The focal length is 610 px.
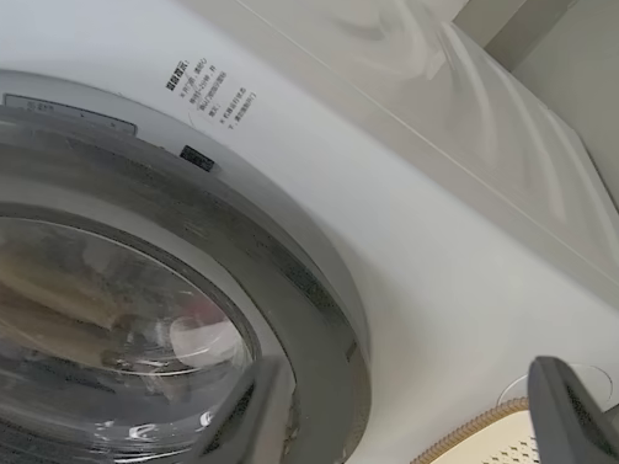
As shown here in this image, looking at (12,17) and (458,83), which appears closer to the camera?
(12,17)

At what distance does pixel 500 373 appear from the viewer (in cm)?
50.9

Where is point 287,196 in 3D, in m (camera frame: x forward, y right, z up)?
(0.408, -0.014, 0.023)

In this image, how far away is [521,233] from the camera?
438mm

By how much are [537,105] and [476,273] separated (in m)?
0.385

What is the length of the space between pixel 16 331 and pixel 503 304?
44.4 centimetres

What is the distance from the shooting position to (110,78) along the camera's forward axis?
1.209 feet

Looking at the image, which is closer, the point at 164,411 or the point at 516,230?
the point at 516,230

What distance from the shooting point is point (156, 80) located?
0.367 meters

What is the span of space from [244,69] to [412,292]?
0.667 feet

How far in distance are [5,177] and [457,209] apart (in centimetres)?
27.8

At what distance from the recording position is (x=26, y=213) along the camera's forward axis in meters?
0.401

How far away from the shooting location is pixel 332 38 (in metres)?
0.448

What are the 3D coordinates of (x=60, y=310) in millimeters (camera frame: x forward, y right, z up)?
(585, -227, -74)

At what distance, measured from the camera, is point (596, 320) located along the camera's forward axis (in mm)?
460

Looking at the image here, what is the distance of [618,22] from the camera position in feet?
2.831

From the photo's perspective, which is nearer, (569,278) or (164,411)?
(569,278)
